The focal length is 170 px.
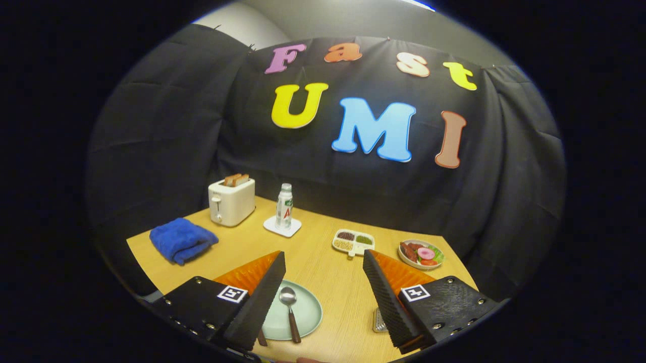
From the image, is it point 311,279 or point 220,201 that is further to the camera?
point 220,201

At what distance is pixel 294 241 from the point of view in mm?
567

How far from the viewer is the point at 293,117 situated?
75.0 cm

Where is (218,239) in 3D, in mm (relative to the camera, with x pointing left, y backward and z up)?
(381, -467, -206)

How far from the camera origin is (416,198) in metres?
0.678

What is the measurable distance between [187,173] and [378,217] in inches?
45.13

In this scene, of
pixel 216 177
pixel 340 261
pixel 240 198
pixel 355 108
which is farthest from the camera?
pixel 216 177

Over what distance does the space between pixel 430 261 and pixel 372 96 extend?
32.46 inches

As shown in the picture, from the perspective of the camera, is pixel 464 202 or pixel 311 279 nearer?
pixel 311 279

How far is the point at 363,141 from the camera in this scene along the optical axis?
68.4 cm

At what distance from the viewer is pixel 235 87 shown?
2.651 feet

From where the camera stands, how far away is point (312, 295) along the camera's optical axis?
293 mm

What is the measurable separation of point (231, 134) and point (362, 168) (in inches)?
32.91

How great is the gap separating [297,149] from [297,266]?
595mm

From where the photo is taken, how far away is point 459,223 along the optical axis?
2.053 ft

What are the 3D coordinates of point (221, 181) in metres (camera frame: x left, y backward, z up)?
(0.453, -0.610, 0.032)

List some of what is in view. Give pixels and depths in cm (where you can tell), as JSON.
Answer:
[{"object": "small bottle", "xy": [285, 206], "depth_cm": 59.1}, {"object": "white square coaster", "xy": [282, 227], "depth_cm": 61.5}, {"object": "wooden counter", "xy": [323, 262], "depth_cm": 46.8}, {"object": "folded blue towel", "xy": [181, 239]}, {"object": "white toaster", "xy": [231, 201], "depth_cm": 53.3}]

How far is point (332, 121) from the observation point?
70.5 cm
